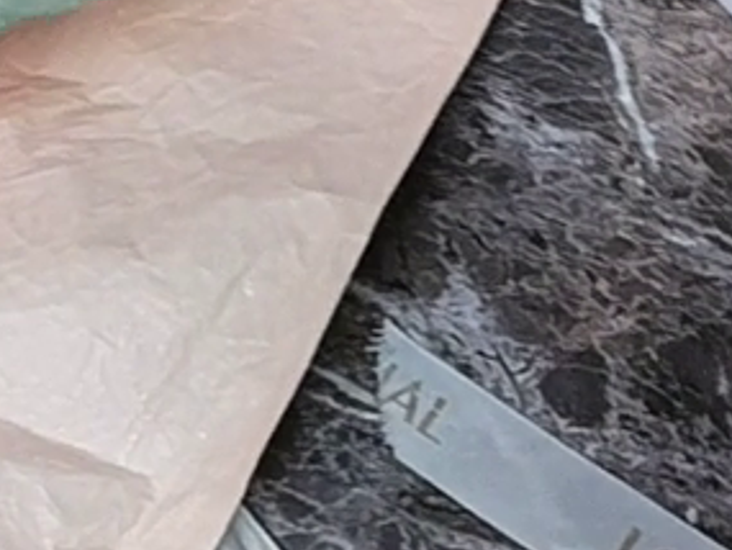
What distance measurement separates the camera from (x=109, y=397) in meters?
0.197

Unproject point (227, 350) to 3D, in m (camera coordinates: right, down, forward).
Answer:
(-0.031, 0.017, 0.193)

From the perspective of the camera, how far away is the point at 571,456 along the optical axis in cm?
18.8

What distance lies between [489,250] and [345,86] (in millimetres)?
53

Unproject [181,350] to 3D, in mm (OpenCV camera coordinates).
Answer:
(-42, 17, 196)

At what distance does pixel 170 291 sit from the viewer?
20.0cm

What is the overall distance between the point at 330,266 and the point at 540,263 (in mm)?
49

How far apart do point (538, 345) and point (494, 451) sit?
1.00 inches

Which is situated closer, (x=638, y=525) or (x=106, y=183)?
(x=638, y=525)

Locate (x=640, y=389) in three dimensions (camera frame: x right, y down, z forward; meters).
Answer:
(0.061, 0.025, 0.189)

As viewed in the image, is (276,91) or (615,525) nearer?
(615,525)

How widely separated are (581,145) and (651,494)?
0.271ft

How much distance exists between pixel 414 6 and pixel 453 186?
0.162 ft

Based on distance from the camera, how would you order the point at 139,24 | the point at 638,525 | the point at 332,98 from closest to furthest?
the point at 638,525 → the point at 332,98 → the point at 139,24

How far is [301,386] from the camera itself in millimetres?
201

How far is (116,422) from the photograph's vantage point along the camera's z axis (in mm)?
196

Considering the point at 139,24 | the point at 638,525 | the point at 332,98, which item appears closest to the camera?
the point at 638,525

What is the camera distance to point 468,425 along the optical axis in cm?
19.3

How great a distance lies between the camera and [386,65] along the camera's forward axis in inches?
8.37

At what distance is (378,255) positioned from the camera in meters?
0.207

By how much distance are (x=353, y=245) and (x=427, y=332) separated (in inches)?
1.08

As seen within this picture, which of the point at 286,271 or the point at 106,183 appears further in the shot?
the point at 106,183

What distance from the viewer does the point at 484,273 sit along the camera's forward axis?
0.202 m
